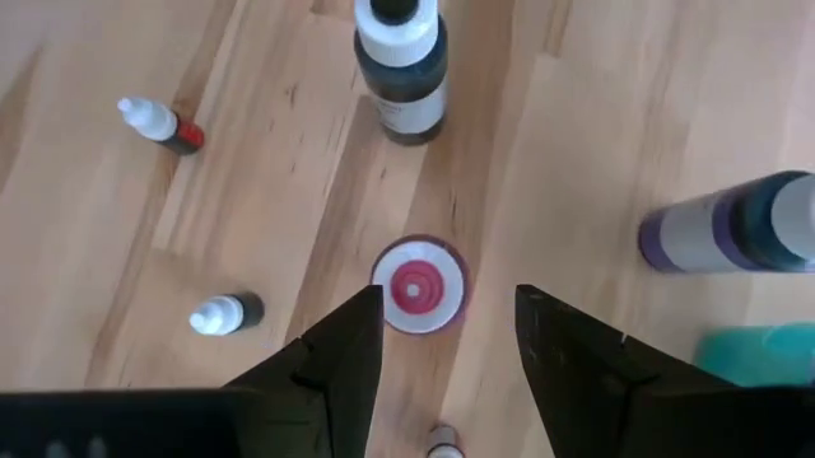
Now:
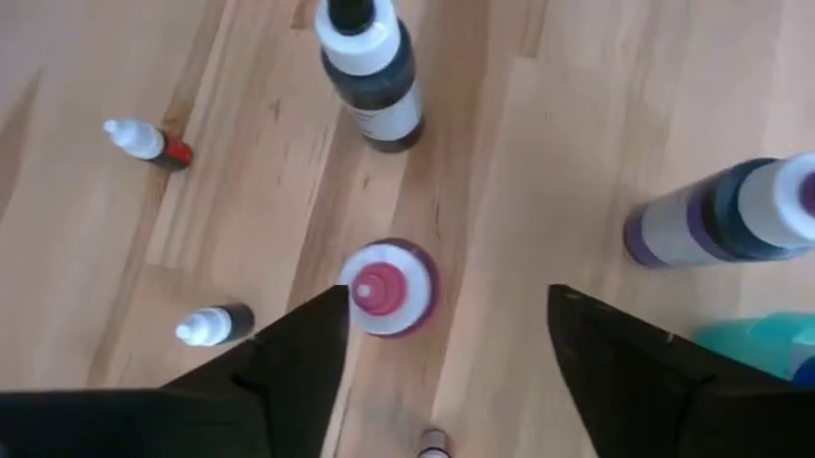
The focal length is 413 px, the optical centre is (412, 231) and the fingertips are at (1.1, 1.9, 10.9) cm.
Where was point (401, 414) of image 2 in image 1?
[411, 409]
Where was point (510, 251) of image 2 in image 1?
[524, 251]
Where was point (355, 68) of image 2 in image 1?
[391, 59]
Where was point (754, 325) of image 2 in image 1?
[770, 334]
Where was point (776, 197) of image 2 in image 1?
[811, 211]
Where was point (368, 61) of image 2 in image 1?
[406, 53]
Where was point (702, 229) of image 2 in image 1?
[728, 238]
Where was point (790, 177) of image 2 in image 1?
out of view
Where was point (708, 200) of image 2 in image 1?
[738, 209]
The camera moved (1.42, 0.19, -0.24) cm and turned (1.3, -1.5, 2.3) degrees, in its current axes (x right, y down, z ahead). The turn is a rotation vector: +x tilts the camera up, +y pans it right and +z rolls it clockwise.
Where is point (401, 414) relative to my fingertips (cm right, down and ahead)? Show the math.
Match in image 1: (411, 409)
Lens distortion: small
Corrected for the turn = (411, 409) rotated by (-1.3, 1.5, -2.3) degrees = (429, 420)
Disparity in x = 429 - 401 = 28 px
Pixels from centre = 429 - 412 = 17 px
Depth = (focal length * move right - pixels from centre * move ahead) / disparity = (413 * 1.42 - 17 * (-0.24)) / 28 = (586.46 - (-4.08)) / 28 = 590.54 / 28 = 21.1 cm
Right of the camera = (x - centre x) * depth / focal length = (401 - 412) * 21.1 / 413 = -0.6 cm
Down from the camera = (y - centre y) * depth / focal length = (414 - 231) * 21.1 / 413 = 9.3 cm
Offset = (right, down, depth) - fingertips = (-0.6, 9.3, 21.1) - (1.1, 1.9, 10.9) = (-1.7, 7.4, 10.2) cm
If I closed now, would that point be between the fingertips? no
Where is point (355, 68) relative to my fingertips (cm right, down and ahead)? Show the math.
Match in image 1: (391, 59)
Lens distortion: small
Corrected for the turn = (391, 59) rotated by (-1.3, 1.5, -2.3) degrees = (395, 71)
Disparity in x = 395 - 355 = 40 px
Pixels from centre = 395 - 412 = -17 px
Depth = (focal length * move right - pixels from centre * move ahead) / disparity = (413 * 1.42 - (-17) * (-0.24)) / 40 = (586.46 - 4.08) / 40 = 582.38 / 40 = 14.6 cm
Right of the camera = (x - centre x) * depth / focal length = (355 - 412) * 14.6 / 413 = -2.0 cm
Down from the camera = (y - centre y) * depth / focal length = (68 - 231) * 14.6 / 413 = -5.8 cm
Offset = (right, down, depth) - fingertips = (-2.0, -5.8, 14.6) - (1.1, 1.9, 10.9) = (-3.1, -7.7, 3.7) cm
If I closed now, would that point be between the fingertips? no
